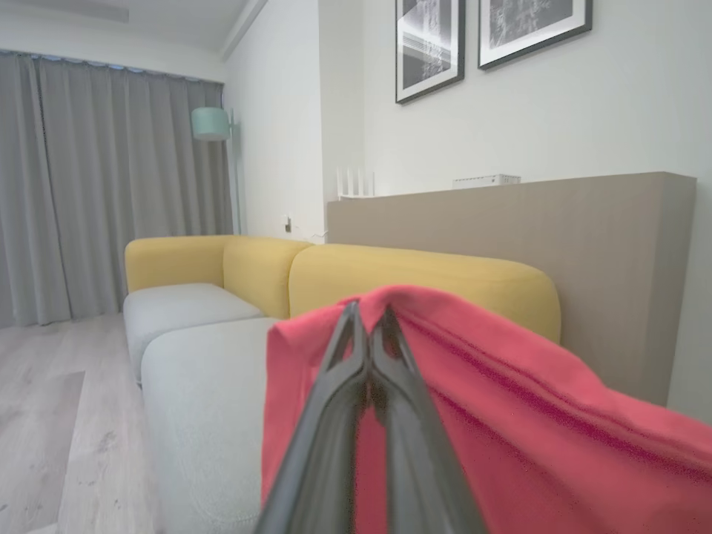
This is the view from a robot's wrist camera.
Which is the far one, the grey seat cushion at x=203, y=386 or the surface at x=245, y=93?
The surface at x=245, y=93
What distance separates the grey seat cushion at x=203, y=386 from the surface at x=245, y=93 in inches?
108.2in
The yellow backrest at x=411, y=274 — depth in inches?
40.3in
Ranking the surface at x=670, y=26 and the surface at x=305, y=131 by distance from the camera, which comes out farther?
The surface at x=305, y=131
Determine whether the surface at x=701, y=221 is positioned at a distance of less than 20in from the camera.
No
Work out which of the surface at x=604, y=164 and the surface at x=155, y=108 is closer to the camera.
The surface at x=604, y=164
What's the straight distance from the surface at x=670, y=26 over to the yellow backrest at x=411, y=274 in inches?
37.0in
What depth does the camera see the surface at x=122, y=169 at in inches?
124.5in
